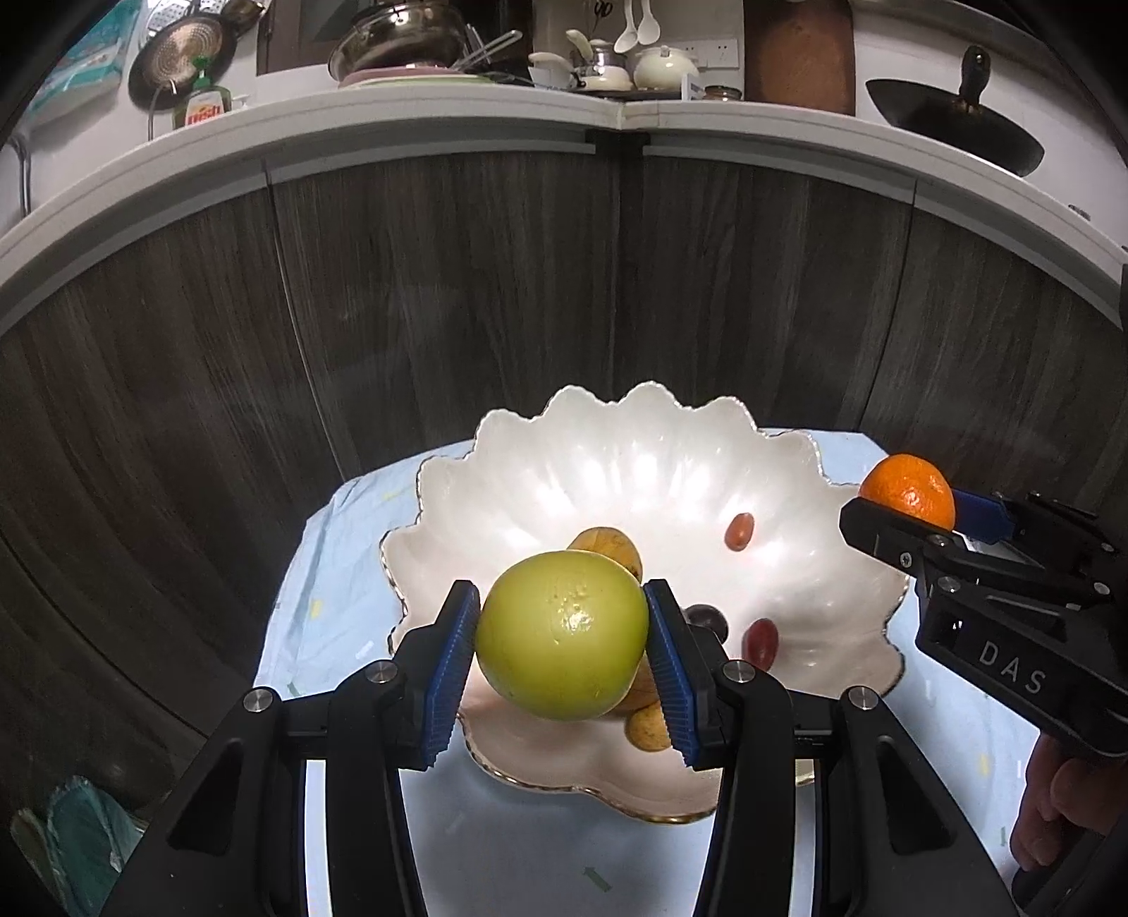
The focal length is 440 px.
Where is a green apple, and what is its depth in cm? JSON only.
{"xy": [562, 635], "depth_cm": 9.1}
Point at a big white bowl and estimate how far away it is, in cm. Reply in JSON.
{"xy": [635, 452], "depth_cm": 31.5}
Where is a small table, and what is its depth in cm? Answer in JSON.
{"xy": [339, 565], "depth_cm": 26.8}
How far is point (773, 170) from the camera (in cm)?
33.9
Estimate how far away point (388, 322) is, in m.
0.383
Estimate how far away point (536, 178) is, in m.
0.408
